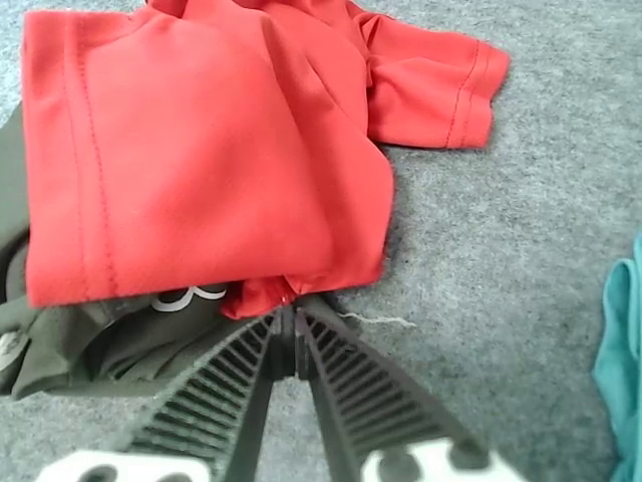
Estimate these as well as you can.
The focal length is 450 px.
How far away from the viewer does pixel (333, 29) sit? Answer: 21.7 centimetres
What's the distance from my viewpoint to pixel (417, 16)? Answer: 27.7 centimetres
Let me know the depth of pixel (144, 447). Answer: 7.8 centimetres
